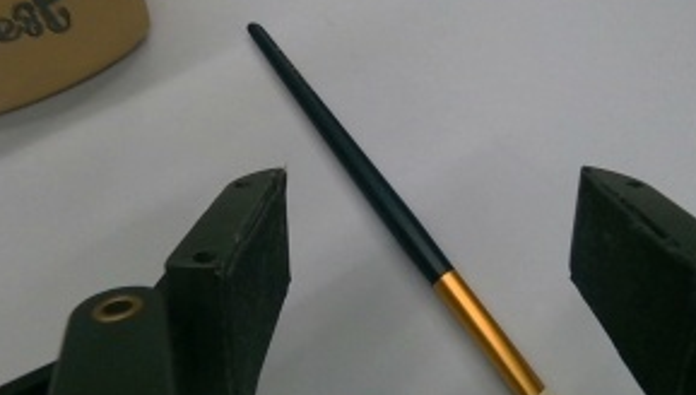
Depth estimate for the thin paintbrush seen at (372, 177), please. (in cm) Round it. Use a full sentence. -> Along the camera's viewing axis, the thin paintbrush seen at (372, 177) is 15 cm out.
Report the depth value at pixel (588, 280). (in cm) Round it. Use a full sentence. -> Measured from the camera, pixel (588, 280) is 9 cm away.
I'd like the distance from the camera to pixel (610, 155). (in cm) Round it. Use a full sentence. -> Pixel (610, 155) is at a depth of 16 cm.
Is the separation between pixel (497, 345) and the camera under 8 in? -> yes
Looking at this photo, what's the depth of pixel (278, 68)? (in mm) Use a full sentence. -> In this image, the depth of pixel (278, 68) is roughly 173 mm.
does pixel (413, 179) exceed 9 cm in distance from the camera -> yes
